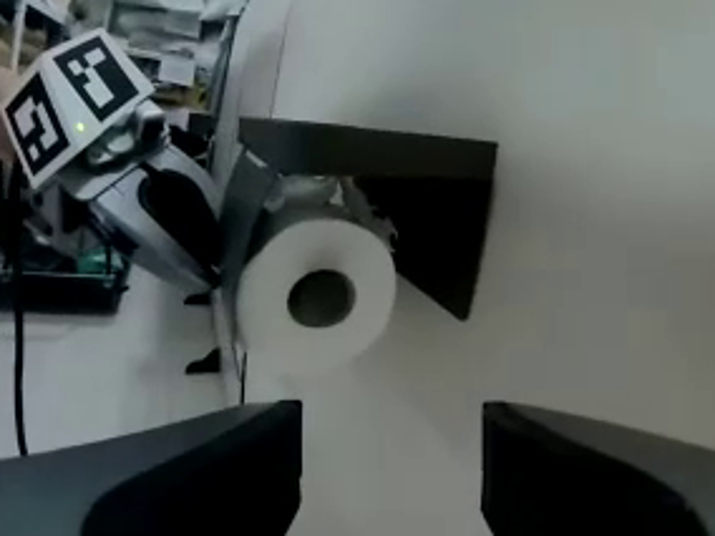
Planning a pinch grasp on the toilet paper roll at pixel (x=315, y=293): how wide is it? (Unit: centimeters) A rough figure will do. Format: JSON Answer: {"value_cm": 8}
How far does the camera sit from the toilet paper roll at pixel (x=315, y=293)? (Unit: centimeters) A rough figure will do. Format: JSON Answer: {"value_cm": 20}
